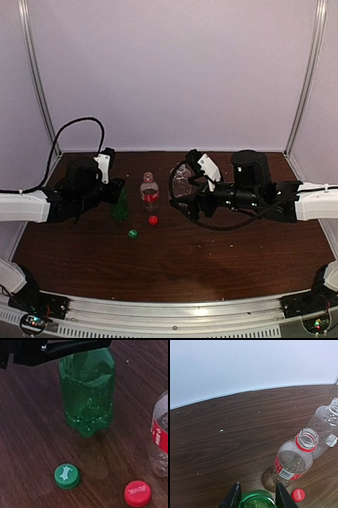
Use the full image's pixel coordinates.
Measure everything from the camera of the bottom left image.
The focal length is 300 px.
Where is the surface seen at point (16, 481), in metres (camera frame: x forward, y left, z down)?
(0.365, 0.086, 0.074)

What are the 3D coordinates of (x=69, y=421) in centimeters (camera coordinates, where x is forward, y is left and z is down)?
(35.4, 1.8, -0.3)

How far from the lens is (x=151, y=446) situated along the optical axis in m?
0.32

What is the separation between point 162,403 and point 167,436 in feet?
0.10

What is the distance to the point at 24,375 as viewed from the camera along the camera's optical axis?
0.48m

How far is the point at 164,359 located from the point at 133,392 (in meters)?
0.10

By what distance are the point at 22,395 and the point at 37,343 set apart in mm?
237

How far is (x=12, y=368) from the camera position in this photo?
1.643ft

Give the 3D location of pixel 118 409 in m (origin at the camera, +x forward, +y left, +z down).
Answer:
(0.421, -0.048, -0.021)

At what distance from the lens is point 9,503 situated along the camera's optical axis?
347 millimetres

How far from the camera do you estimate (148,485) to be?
13.59 inches

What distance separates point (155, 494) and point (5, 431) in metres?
0.22

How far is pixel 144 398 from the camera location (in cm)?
42.9

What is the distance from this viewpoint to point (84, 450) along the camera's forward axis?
0.38 m

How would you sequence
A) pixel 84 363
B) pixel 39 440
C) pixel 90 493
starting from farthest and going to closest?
1. pixel 39 440
2. pixel 90 493
3. pixel 84 363

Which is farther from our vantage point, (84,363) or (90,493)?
(90,493)

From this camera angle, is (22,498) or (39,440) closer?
(22,498)

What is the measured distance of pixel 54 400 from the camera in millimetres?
444

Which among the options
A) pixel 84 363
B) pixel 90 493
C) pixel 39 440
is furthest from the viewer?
pixel 39 440

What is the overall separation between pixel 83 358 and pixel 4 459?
18.8 centimetres

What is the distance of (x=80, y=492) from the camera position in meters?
0.35

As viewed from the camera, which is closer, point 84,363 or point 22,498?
point 84,363

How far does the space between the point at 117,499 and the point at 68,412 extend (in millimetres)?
116
